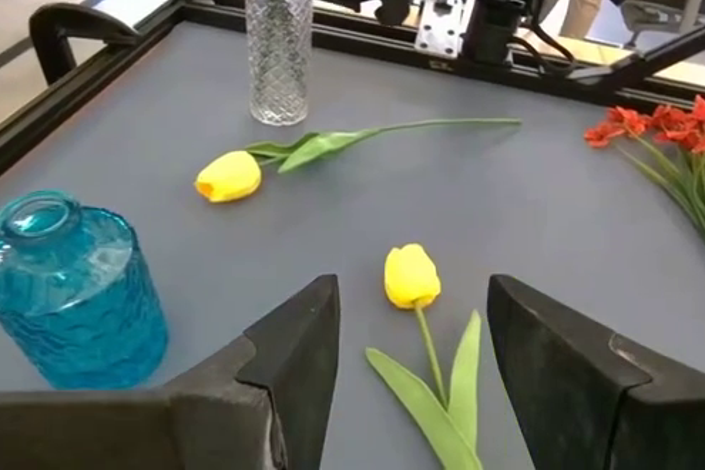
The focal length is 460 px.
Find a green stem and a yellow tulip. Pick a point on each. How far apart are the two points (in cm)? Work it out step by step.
Green stem: at (419, 311), depth: about 29.3 cm
Yellow tulip: at (230, 178), depth: about 33.4 cm
Gap in the image plane: about 15.9 cm
Depth gap = 33.4 - 29.3 = 4.1 cm
Total distance = sqrt(gap in the image plane^2 + depth gap^2) = sqrt(15.9^2 + 4.1^2) = 16.4 cm
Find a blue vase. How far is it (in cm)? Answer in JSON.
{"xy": [64, 289], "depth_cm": 18.4}
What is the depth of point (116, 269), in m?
0.197
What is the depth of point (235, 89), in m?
0.458
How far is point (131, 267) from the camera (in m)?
0.205
